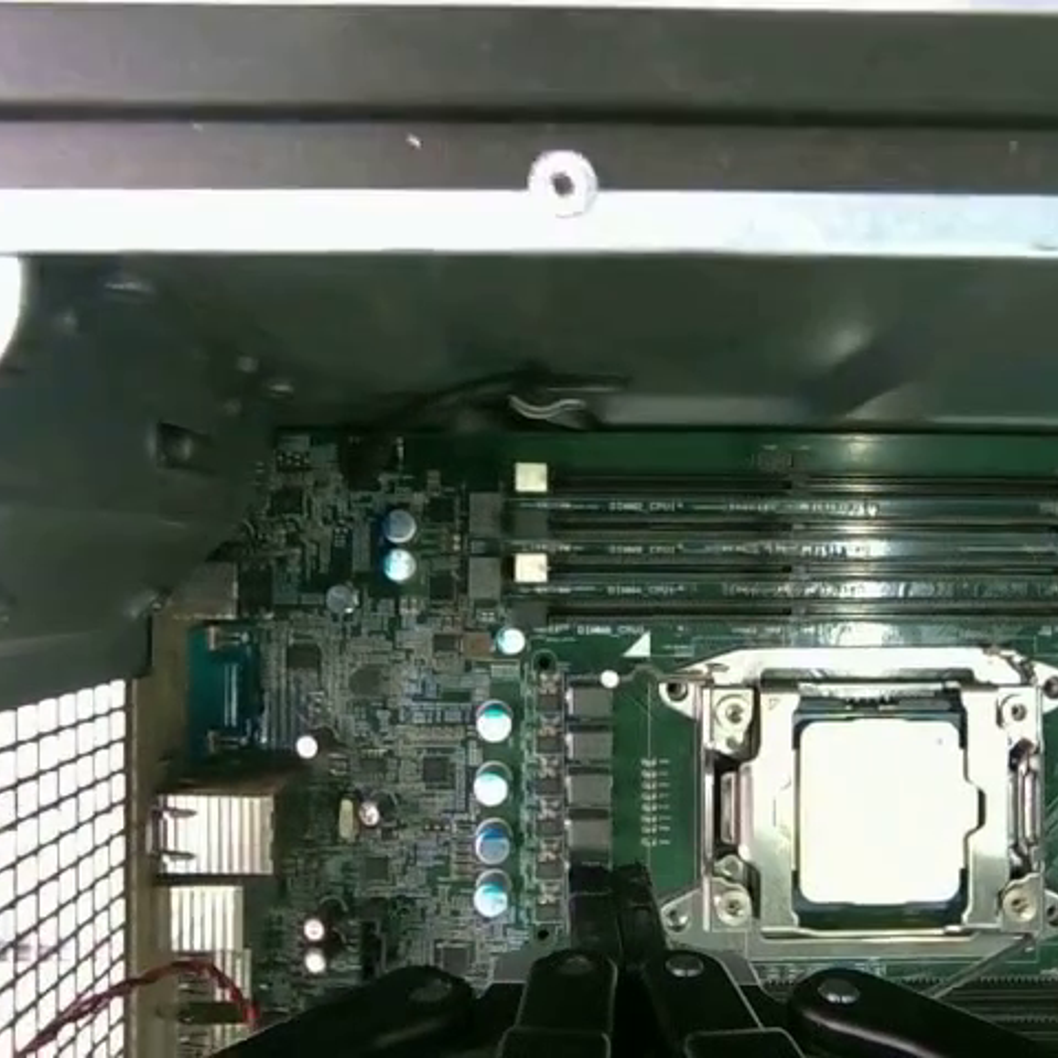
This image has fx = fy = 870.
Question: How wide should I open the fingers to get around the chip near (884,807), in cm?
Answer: About 4.4 cm.

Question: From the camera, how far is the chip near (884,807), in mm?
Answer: About 205 mm.

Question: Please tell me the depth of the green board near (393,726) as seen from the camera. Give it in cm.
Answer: Approximately 21.1 cm.

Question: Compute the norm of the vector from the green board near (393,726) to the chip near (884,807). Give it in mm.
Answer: I get 119 mm.

